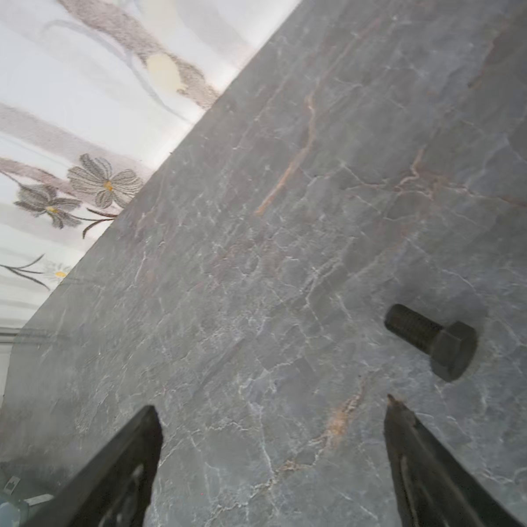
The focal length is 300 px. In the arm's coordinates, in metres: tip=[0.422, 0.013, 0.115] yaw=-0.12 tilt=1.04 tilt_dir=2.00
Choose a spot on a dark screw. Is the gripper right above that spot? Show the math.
Dark screw: at (449, 344)
Where the gripper would land: (390, 400)
Offset right in the image: about 0.038 m
Offset up in the image: about 0.024 m
Image right, in the arm's axes = (cos(yaw), sin(yaw)) = (cos(-0.12), sin(-0.12)) = (0.993, -0.120)
Image up, in the arm's axes = (-sin(yaw), cos(yaw)) = (0.120, 0.993)
Move = offset right * image right + offset up * image up = 0.038 * (0.993, -0.120) + 0.024 * (0.120, 0.993) = (0.041, 0.019) m
Target = tip + move = (0.422, 0.013) + (0.041, 0.019) = (0.463, 0.032) m
Distance to move = sqrt(0.041^2 + 0.019^2) = 0.045 m
Lined up (within 0.02 m)? 0.045 >= 0.02, so no
